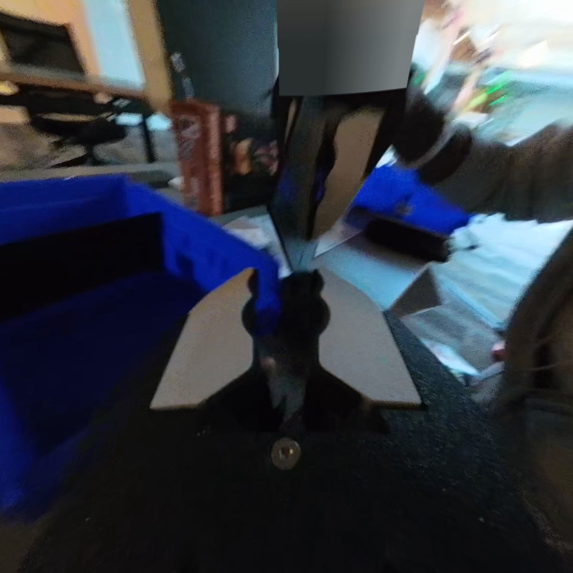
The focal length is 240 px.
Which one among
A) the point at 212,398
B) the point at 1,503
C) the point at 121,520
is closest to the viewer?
the point at 121,520

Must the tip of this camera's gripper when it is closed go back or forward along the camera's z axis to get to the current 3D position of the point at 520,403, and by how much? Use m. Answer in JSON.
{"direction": "forward", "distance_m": 0.103}

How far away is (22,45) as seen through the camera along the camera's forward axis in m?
1.547

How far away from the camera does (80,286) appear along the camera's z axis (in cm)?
27.3

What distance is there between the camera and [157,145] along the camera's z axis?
11.231 ft

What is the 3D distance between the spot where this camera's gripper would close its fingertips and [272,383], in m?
0.143

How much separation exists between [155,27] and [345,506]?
62.1 cm

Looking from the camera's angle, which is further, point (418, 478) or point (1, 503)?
point (1, 503)

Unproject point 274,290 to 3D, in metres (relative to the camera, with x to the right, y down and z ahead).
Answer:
(-0.012, 0.004, 0.235)

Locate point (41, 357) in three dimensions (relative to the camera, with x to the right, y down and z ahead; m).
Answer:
(-0.221, 0.065, 0.217)

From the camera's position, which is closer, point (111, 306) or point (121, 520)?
point (121, 520)

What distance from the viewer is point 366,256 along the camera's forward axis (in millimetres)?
480

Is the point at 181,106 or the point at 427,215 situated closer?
the point at 181,106

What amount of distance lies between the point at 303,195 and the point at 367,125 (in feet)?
0.213

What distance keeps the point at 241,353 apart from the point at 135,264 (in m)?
0.302

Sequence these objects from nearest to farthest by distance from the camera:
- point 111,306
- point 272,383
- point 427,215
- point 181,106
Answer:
point 272,383, point 111,306, point 181,106, point 427,215

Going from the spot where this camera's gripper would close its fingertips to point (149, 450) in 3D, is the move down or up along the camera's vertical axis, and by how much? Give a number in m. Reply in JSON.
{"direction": "down", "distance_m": 0.046}

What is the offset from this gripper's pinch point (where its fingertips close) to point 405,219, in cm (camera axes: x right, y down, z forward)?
(30.6, -16.4, 47.5)

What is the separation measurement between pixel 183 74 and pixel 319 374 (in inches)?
23.23

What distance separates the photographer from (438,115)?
232 millimetres

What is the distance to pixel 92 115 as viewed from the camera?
140.0 centimetres

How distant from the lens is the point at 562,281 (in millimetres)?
230

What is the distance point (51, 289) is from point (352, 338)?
317 mm

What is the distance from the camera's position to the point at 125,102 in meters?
1.459

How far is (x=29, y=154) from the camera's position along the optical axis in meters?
2.374

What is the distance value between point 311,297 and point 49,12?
16.096ft

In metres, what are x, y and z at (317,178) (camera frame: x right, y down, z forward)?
(0.021, -0.074, 0.165)
